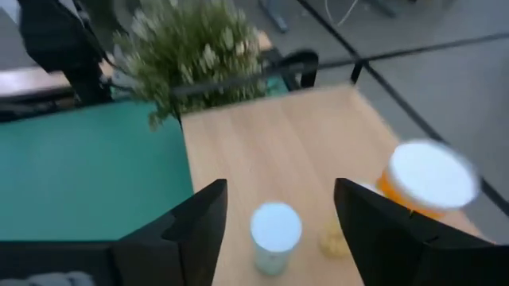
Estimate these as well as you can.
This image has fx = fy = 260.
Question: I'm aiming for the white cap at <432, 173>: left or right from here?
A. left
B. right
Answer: B.

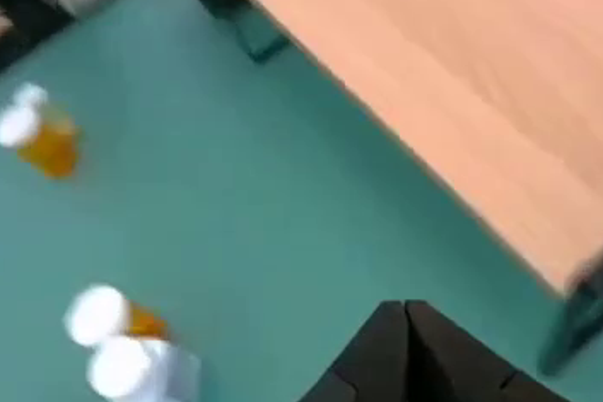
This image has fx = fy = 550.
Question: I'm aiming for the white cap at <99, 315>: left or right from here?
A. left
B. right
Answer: A.

